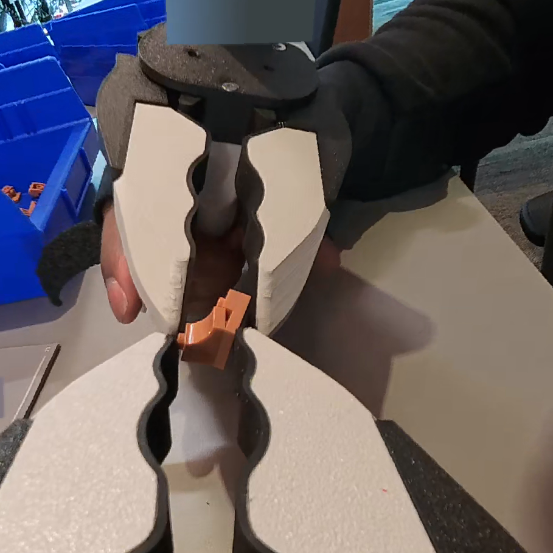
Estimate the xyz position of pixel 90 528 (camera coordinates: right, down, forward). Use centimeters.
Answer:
(-2.7, 3.7, 6.3)

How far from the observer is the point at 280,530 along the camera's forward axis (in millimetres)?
67

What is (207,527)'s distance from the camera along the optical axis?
7.07 inches

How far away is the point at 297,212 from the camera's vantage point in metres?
0.17

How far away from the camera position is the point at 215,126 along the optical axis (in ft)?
0.69

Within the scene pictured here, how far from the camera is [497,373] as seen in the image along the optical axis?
0.23 m

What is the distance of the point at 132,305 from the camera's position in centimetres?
17.6

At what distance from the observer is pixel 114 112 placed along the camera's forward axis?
18.1 cm

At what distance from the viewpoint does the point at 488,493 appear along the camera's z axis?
18.3cm

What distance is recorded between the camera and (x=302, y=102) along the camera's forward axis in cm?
21.1
